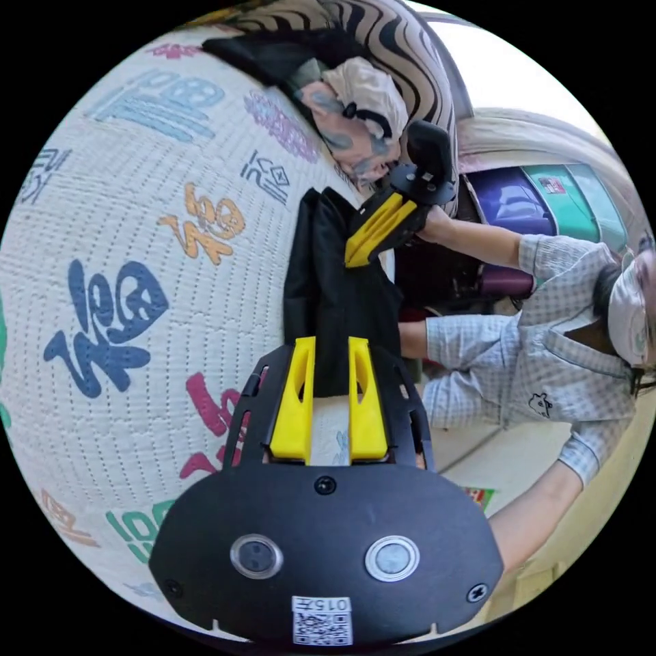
Need depth of the surface at (323, 274) from the camera. (Unit: centimeters) Format: JSON
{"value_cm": 22.2}
The surface at (244, 364) and the surface at (296, 247): how much farther off is the second one? (Unit: centimeters) Format: JSON
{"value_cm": 5.8}
How far from the camera would you say the surface at (321, 311) is? (Unit: centimeters) Format: JSON
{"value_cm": 22.0}
For my depth test, please say which of the surface at (288, 247) and the surface at (395, 302) is the farther object. Format: JSON
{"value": "surface at (395, 302)"}
Report the depth value at the surface at (342, 421). (Unit: centimeters) Format: JSON
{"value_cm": 28.9}
Could you tell me how far apart the surface at (321, 311) and the surface at (323, 274) really are? (Unit: centimeters) Format: JSON
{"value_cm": 4.5}
How far from the surface at (244, 364) is the surface at (342, 421)? (Unit: centimeters) Format: JSON
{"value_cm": 19.7}
